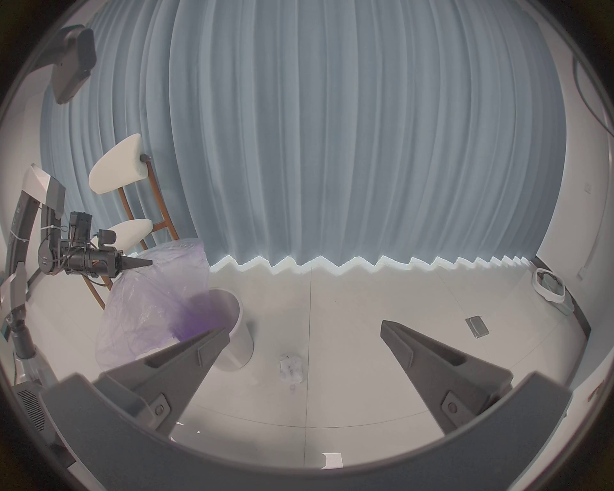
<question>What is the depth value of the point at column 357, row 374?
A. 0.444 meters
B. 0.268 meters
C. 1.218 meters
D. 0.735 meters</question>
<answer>A</answer>
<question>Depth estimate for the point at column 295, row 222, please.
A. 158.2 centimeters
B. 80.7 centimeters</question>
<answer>B</answer>
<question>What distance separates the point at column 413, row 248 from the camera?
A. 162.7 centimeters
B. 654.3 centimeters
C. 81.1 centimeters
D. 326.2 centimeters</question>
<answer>C</answer>
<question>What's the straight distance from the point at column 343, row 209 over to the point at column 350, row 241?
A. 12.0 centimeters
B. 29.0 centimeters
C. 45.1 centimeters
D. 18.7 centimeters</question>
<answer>D</answer>
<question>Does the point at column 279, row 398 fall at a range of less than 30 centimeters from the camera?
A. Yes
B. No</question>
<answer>B</answer>
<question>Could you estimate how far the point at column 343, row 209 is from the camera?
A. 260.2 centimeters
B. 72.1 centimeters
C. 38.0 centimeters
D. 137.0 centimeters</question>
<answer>B</answer>
